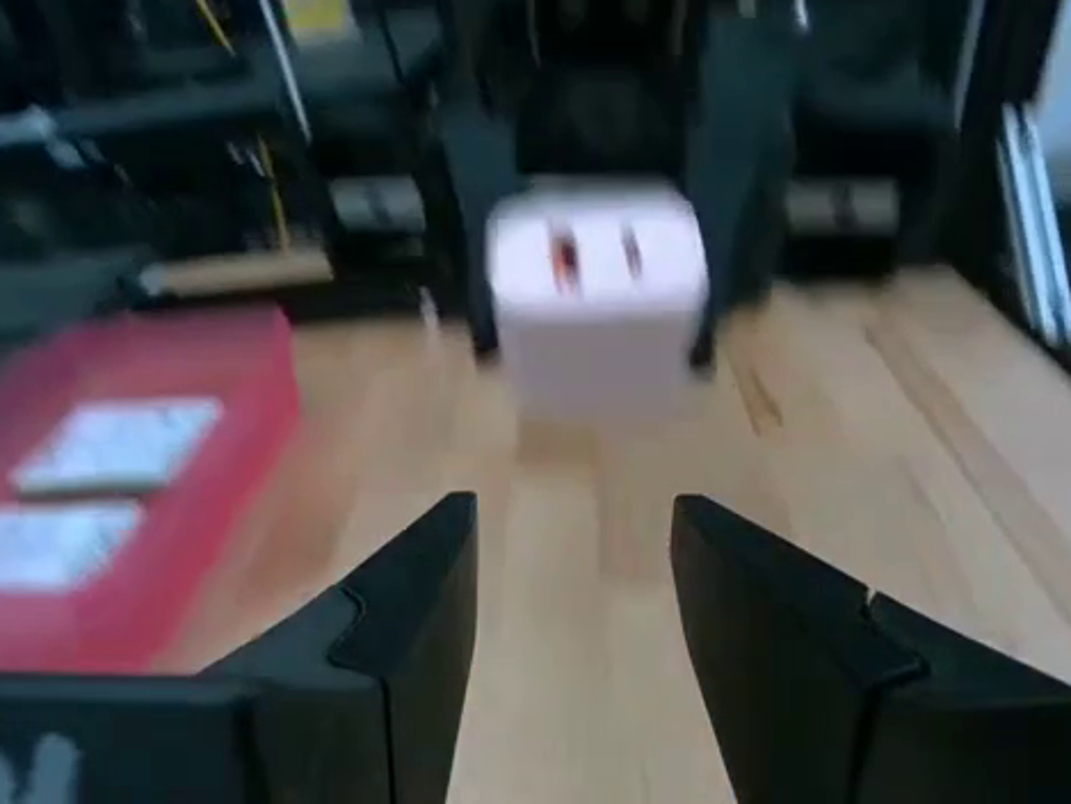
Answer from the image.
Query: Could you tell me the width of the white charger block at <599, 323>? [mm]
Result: Roughly 41 mm.
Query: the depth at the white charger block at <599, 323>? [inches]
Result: About 5.8 in.
